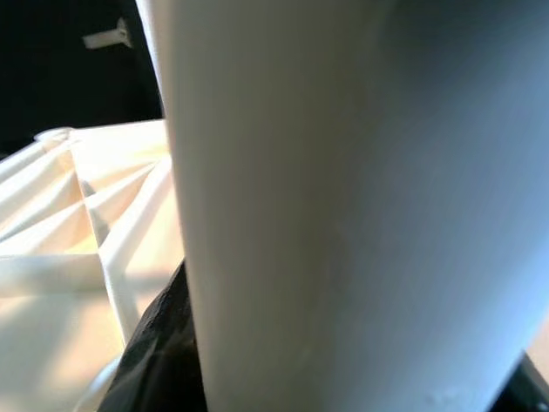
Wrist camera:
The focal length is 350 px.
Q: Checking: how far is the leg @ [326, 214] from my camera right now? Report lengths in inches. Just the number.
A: 1.6
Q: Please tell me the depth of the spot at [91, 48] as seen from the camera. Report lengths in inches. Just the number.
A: 30.3
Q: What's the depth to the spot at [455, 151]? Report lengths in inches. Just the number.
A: 1.5
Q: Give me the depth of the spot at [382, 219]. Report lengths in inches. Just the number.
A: 1.6
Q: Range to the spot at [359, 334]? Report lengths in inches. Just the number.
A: 1.8
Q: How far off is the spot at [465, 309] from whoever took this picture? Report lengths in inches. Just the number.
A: 1.7
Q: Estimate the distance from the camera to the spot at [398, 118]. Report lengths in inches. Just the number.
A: 1.4
